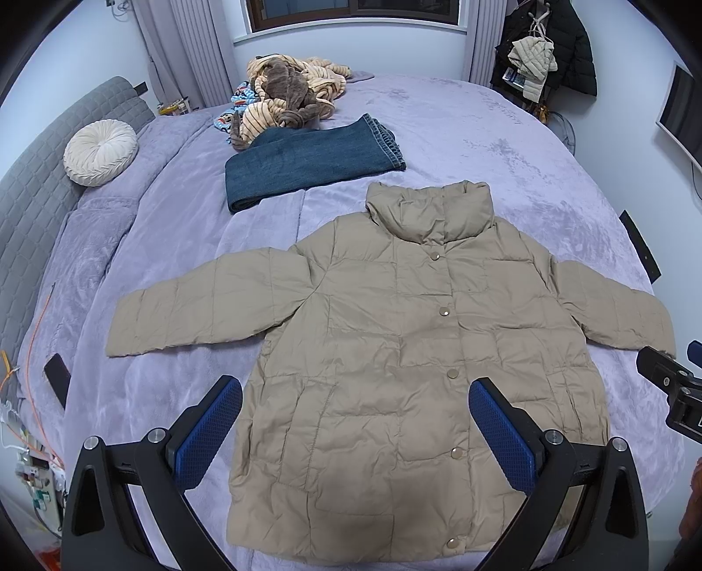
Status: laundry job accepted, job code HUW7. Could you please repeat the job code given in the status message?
HUW7
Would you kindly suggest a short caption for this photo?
Robot grippers over a beige puffer jacket
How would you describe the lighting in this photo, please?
The scene is evenly and fairly brightly lit.
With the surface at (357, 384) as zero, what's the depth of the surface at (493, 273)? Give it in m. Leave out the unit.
0.082
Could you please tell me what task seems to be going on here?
Folding or handling clothes
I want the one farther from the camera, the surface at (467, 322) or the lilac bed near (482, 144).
lilac bed near (482, 144)
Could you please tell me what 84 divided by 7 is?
12
